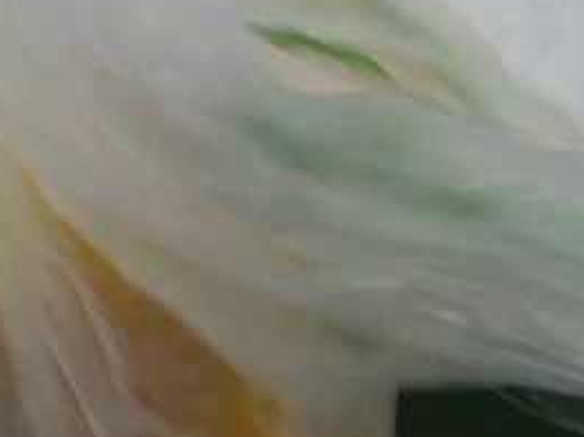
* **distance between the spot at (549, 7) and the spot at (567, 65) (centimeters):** 2.4
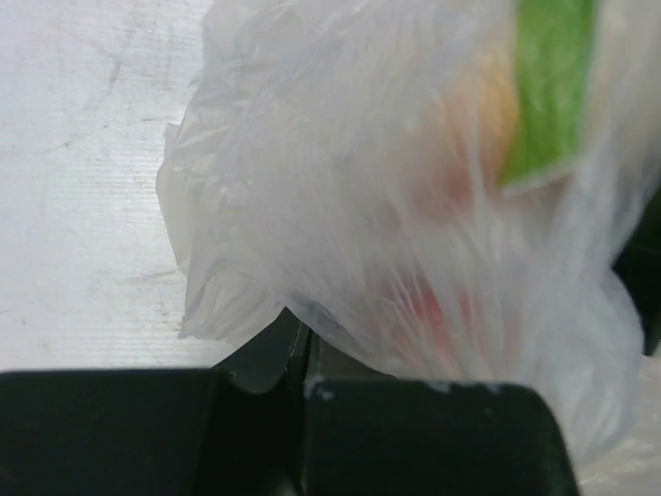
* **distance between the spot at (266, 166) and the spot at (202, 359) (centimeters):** 12.0
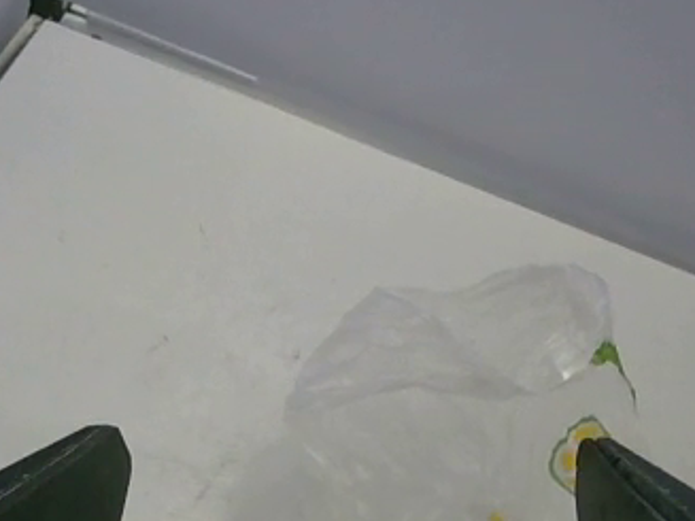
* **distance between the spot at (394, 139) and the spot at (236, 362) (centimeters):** 34.7
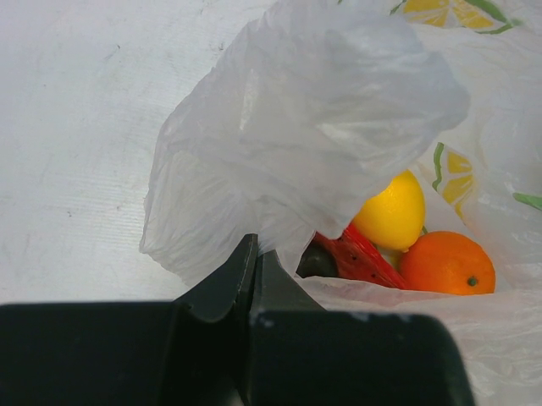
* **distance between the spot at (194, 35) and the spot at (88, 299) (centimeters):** 26.1
